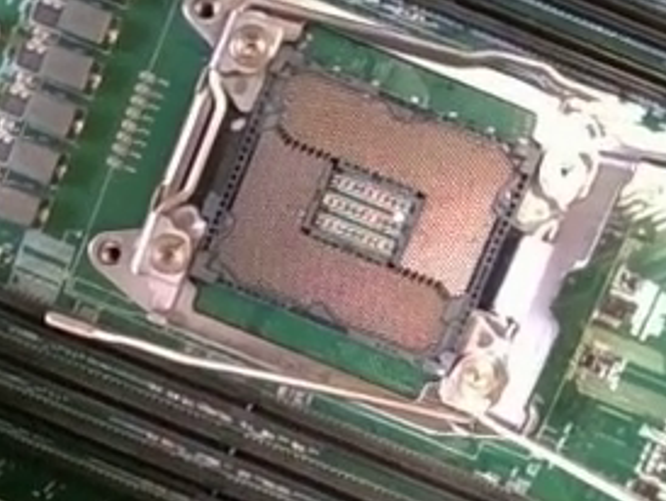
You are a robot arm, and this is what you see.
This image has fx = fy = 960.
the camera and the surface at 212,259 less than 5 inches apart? Nope.
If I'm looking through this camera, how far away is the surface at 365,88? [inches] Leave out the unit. 8.0
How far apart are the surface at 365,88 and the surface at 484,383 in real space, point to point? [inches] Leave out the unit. 2.6
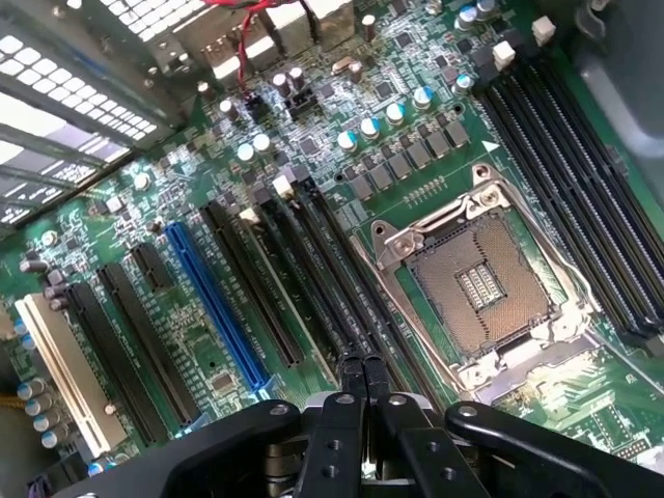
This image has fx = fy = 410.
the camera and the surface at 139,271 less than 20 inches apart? Yep.
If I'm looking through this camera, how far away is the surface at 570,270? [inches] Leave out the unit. 7.5
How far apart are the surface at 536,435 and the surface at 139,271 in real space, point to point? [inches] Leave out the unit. 7.5
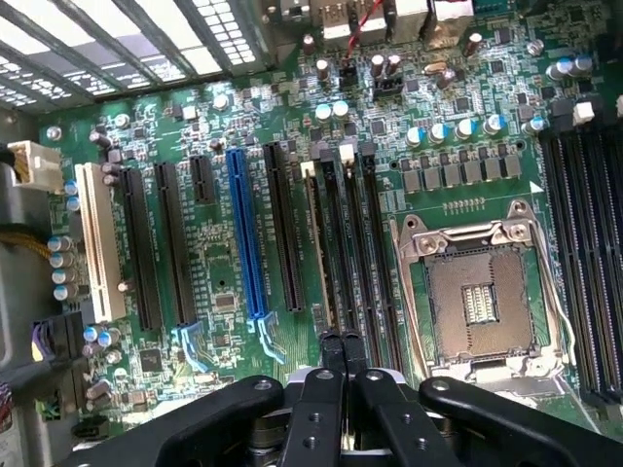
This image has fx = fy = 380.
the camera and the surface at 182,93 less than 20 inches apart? Yep.
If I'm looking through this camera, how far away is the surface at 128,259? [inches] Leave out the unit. 8.5
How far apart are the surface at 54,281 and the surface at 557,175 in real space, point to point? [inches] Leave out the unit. 10.8
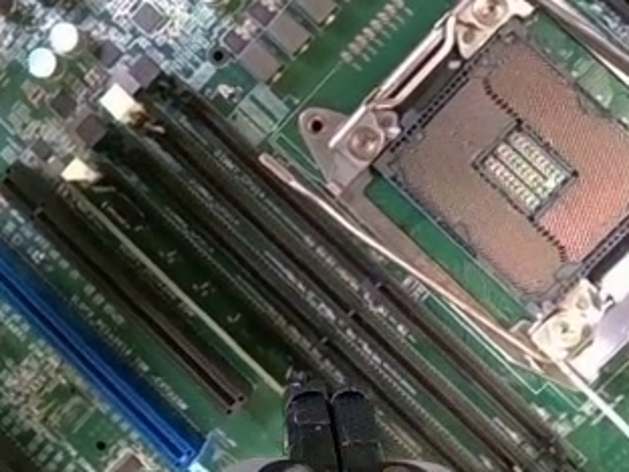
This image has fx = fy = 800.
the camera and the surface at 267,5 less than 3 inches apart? Nope.
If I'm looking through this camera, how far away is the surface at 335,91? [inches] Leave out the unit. 8.2
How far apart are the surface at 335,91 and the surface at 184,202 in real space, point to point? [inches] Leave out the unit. 1.9
